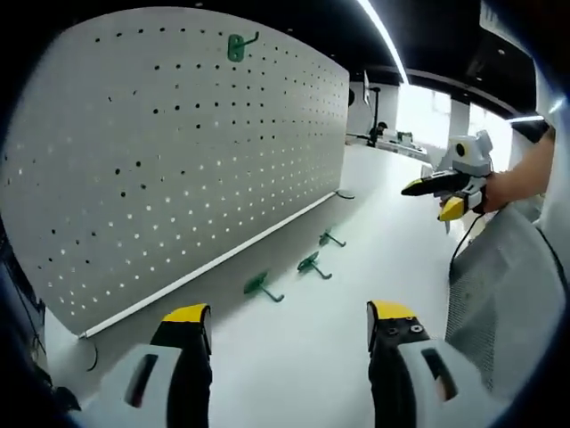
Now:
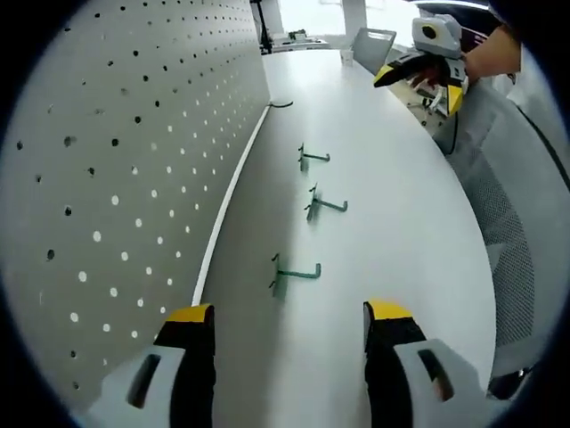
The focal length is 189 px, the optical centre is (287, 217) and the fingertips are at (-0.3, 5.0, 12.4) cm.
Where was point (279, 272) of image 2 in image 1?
[259, 285]
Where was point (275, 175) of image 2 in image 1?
[300, 238]
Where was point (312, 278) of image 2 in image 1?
[274, 300]
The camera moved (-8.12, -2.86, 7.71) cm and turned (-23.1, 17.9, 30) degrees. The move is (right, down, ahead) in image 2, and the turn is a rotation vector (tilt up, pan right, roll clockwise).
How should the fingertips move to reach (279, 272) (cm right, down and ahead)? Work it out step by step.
Same point in image 1: (259, 285)
Lens distortion: small
Corrected for the turn = (259, 285) rotated by (23.1, -17.9, -30) degrees = (220, 231)
Parallax in x = 220 - 279 = -59 px
Pixels from centre = 220 - 287 = -67 px
Depth = (focal length · move right - pixels from centre · move ahead) / parallax = (189 · (-8.12) - (-67) · 7.71) / (-59) = (-1534.68 - (-516.57)) / (-59) = -1018.11 / (-59) = 17.3 cm
Right of the camera = (x - centre x) · depth / focal length = (279 - 287) · 17.3 / 189 = -0.7 cm
Down from the camera = (y - centre y) · depth / focal length = (272 - 217) · 17.3 / 189 = 5.0 cm
From the fingertips = (right, down, depth) - fingertips = (-0.7, 5.0, 17.3) - (-0.3, 5.0, 12.4) = (-0.4, 0.0, 4.9) cm
Is that point where the fingertips would close? no
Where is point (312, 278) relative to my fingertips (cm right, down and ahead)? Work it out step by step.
Same point in image 1: (274, 300)
Lens distortion: small
Corrected for the turn = (274, 300) rotated by (23.1, -17.9, -30) degrees = (241, 234)
Parallax in x = 241 - 312 = -71 px
Pixels from centre = 241 - 287 = -46 px
Depth = (focal length · move right - pixels from centre · move ahead) / parallax = (189 · (-8.12) - (-46) · 7.71) / (-71) = (-1534.68 - (-354.66)) / (-71) = -1180.02 / (-71) = 16.6 cm
Right of the camera ≈ 2.3 cm
Down from the camera ≈ 5.6 cm
From the fingertips = (right, down, depth) - fingertips = (2.3, 5.6, 16.6) - (-0.3, 5.0, 12.4) = (2.6, 0.6, 4.2) cm
Is that point where the fingertips would close? no
